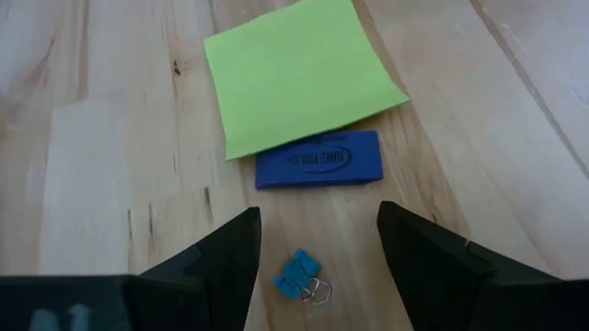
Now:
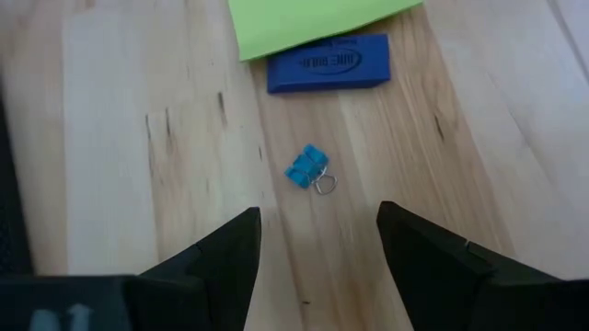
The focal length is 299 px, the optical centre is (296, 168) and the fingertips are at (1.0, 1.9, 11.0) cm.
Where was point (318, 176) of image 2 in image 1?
[311, 288]
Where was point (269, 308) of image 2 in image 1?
out of view
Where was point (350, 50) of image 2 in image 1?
[340, 147]
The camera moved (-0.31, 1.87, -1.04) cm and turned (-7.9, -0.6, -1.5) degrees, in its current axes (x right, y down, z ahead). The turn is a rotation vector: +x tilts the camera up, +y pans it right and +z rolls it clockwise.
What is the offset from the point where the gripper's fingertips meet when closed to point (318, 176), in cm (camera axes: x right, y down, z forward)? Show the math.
In image 1: (311, 288)
Lens distortion: small
Without the rotation = (311, 288) rotated by (7.9, 0.6, 1.5) degrees = (311, 243)
Parallax in y = 243 − 176 = 67 px
Pixels from centre = 243 − 168 = 75 px
Depth = (focal length × move down − pixels from centre × move ahead) / parallax = (299 × 1.87 − 75 × (-1.04)) / 67 = (559.13 − (-78)) / 67 = 637.13 / 67 = 9.5 cm
Right of the camera = (x − centre x) × depth / focal length = (318 − 296) × 9.5 / 299 = 0.7 cm
Down from the camera = (y − centre y) × depth / focal length = (176 − 168) × 9.5 / 299 = 0.3 cm
Offset = (right, down, depth) − fingertips = (0.7, 0.3, 9.5) − (1.0, 1.9, 11.0) = (-0.3, -1.6, -1.5) cm
Between the fingers? no
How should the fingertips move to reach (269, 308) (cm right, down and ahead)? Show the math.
In image 1: out of view, so can't triangulate
Estimated depth ≈ 9.1 cm
Right of the camera = (x − centre x) × depth / focal length = (269 − 296) × 9.1 / 299 = -0.8 cm
Down from the camera = (y − centre y) × depth / focal length = (308 − 168) × 9.1 / 299 = 4.3 cm
Offset = (right, down, depth) − fingertips = (-0.8, 4.3, 9.1) − (1.0, 1.9, 11.0) = (-1.8, 2.4, -1.9) cm
Between the fingers? maybe
